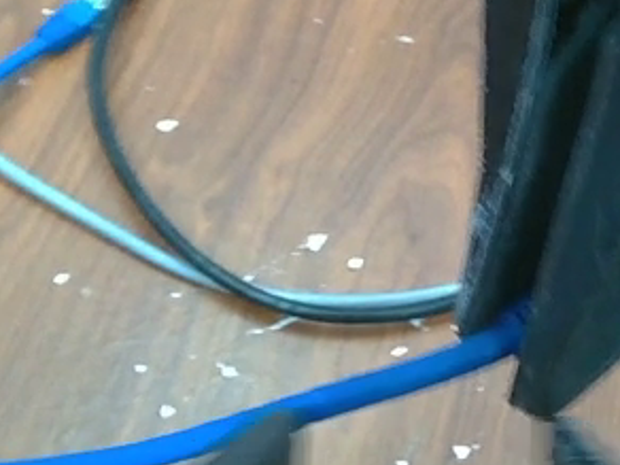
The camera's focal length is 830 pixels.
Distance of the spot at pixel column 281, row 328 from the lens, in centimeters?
The camera is 32.6 cm from the spot at pixel column 281, row 328.

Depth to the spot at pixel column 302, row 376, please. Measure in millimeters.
It's about 316 mm away.

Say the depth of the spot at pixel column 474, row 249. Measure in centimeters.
Approximately 13.0 cm.

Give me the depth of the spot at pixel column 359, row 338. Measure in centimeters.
32.5 cm from the camera.

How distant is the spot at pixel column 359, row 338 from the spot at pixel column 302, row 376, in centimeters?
I get 2.7 cm.

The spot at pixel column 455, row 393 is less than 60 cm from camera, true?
Yes.

